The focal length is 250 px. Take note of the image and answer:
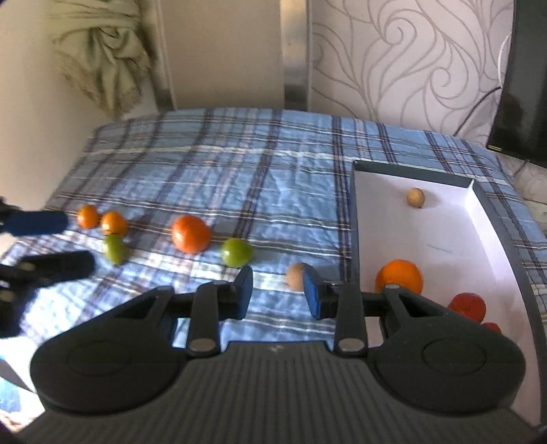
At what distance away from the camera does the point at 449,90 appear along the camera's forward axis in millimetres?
458

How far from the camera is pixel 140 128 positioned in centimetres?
45.0

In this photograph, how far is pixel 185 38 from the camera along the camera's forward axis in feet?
1.502

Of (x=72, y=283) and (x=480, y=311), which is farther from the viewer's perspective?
(x=72, y=283)

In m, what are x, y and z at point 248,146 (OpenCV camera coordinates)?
(-0.047, -0.103, 0.400)

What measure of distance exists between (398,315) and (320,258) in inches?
6.66

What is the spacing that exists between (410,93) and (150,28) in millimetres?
641

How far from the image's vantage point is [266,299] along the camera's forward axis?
0.204 metres

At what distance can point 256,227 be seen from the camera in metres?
0.267

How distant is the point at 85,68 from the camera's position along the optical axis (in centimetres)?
35.1

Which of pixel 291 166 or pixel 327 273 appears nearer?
pixel 327 273

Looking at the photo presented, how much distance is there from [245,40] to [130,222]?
1.407ft

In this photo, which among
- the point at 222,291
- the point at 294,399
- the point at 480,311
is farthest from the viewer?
the point at 480,311

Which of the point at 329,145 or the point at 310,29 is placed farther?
the point at 310,29

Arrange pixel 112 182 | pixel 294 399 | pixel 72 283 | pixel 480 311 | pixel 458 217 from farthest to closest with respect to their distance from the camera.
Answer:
pixel 112 182
pixel 458 217
pixel 72 283
pixel 480 311
pixel 294 399

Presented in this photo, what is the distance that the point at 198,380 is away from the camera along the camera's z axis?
4.3cm

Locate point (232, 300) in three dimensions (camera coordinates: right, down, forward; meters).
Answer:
(-0.016, 0.033, 0.087)

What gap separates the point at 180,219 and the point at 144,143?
0.292 meters

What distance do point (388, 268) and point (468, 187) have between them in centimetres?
20.0

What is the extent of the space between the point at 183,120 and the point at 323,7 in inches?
15.17

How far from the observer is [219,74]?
0.512 meters

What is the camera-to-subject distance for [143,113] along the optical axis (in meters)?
0.573

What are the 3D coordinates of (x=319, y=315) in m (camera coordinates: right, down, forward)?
(0.016, 0.042, 0.093)
